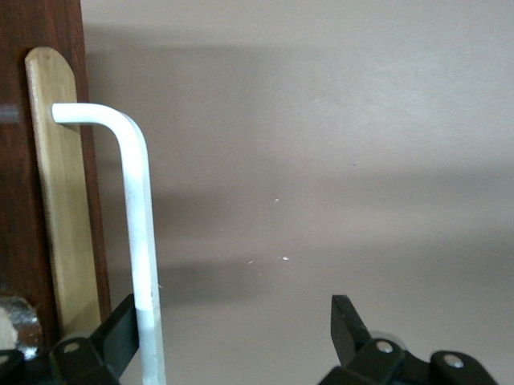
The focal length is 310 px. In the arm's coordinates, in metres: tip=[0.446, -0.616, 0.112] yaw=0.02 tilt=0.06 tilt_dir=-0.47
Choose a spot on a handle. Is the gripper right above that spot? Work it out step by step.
Handle: pixel (67, 112)
Going straight down, the gripper lands at: (241, 248)
Offset right in the image ~ -0.068 m
Offset up in the image ~ 0.101 m
Image right, in the arm's axes = (cos(yaw), sin(yaw)) = (cos(0.02), sin(0.02)) = (1.000, 0.020)
Image up, in the arm's axes = (-sin(yaw), cos(yaw)) = (-0.020, 1.000)
Move = offset right * image right + offset up * image up = -0.068 * (1.000, 0.020) + 0.101 * (-0.020, 1.000) = (-0.070, 0.100) m
Target = tip + move = (0.446, -0.616) + (-0.070, 0.100) = (0.376, -0.516) m
Distance to move = sqrt((-0.070)**2 + 0.100**2) = 0.122 m
Lined up (within 0.02 m)? 0.122 >= 0.02, so no
